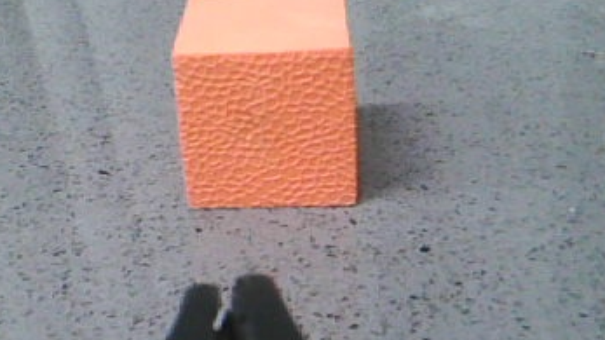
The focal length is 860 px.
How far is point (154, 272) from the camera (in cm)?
27.0
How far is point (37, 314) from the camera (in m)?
0.255
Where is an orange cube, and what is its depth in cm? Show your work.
Pixel: (264, 70)
Edges: (178, 102), (354, 94)
Apparent span = sqrt((354 - 178)^2 + (102 - 94)^2) = 176 px
True span ≈ 5.8 cm
Depth = focal length * true span / apparent span = 860 * 5.8 / 176 = 28.3 cm
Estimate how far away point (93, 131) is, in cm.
36.4
